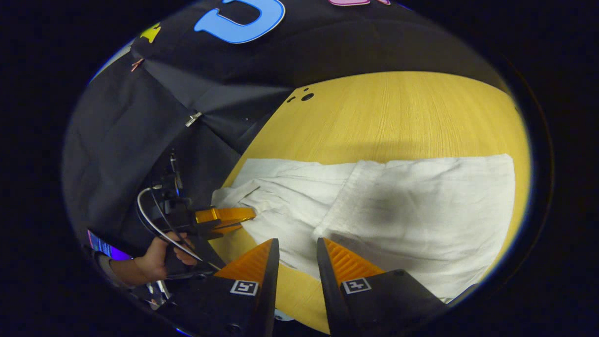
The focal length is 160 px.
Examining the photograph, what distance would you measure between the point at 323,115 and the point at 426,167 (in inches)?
12.58

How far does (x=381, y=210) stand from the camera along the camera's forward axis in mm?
184

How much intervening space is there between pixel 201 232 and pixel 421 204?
0.375 meters

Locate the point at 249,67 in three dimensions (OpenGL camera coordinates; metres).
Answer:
(-0.190, 0.449, -0.474)

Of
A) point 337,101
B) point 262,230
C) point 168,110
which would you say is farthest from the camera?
point 168,110

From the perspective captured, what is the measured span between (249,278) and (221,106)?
0.858 metres

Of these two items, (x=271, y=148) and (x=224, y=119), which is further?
(x=224, y=119)

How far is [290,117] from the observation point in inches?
20.48

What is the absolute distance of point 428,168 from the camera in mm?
174

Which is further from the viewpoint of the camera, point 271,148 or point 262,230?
point 271,148

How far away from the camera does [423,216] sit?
0.144 metres

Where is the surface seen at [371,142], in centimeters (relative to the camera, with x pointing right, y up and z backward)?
(14.1, 5.8, -28.4)

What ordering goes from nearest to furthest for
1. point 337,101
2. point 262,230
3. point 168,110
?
point 262,230
point 337,101
point 168,110

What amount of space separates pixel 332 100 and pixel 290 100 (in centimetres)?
22.1

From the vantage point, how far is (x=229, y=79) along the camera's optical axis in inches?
21.69

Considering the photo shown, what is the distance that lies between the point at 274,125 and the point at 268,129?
0.029 m

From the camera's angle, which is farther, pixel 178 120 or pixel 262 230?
pixel 178 120

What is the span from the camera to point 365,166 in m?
0.235

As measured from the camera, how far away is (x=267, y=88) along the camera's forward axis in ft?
2.064

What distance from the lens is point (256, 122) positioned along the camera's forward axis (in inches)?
31.38

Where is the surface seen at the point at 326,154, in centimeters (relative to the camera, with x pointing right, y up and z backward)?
(5.8, 3.3, -33.1)

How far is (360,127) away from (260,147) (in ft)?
1.075

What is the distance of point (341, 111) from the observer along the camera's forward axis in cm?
39.3
